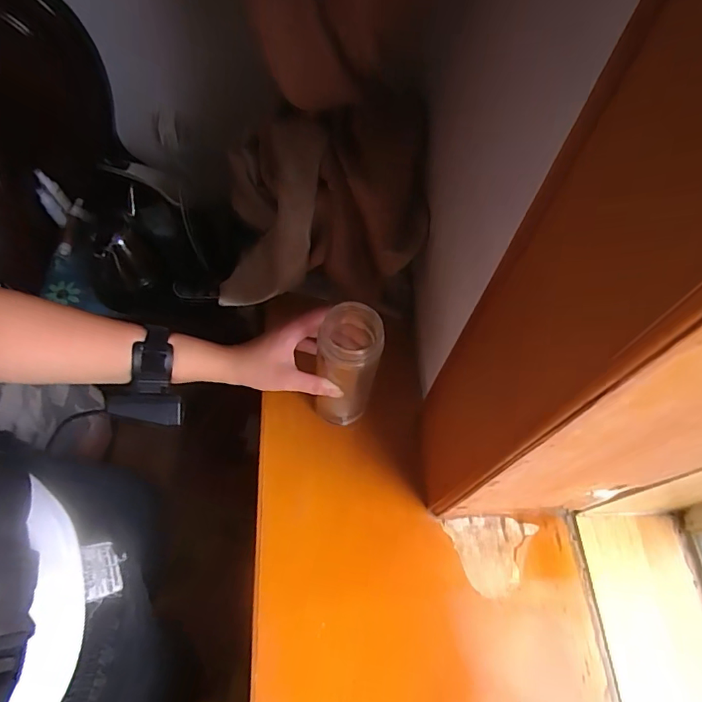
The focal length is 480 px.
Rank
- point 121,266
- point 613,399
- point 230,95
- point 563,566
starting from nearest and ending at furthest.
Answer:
point 613,399 → point 563,566 → point 230,95 → point 121,266

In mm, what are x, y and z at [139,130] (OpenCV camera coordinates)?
(-417, -433, 949)

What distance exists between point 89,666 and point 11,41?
0.913 m

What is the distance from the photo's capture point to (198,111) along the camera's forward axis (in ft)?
2.828

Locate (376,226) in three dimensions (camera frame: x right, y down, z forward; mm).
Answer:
(29, -144, 558)

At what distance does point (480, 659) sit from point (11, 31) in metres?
1.099

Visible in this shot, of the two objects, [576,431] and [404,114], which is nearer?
[576,431]

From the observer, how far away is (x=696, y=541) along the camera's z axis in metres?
0.547

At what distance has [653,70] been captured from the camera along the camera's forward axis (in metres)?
0.230

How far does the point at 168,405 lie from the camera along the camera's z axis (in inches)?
18.29

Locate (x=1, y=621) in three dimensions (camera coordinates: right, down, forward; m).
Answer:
(-0.224, 0.173, 0.296)

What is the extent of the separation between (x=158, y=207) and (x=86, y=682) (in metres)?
0.877

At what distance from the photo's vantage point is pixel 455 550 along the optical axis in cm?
53.3

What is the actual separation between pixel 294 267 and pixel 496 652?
0.482 m

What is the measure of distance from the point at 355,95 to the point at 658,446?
1.631ft

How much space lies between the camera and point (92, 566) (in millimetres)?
398

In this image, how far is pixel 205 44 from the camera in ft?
2.403

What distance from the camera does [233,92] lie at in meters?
0.788

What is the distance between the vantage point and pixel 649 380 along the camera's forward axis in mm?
222

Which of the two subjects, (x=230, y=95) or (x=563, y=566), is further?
(x=230, y=95)

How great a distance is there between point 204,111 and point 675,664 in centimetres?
103.2

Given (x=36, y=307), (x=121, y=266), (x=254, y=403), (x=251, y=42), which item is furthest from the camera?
(x=254, y=403)

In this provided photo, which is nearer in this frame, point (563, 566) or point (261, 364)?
point (261, 364)
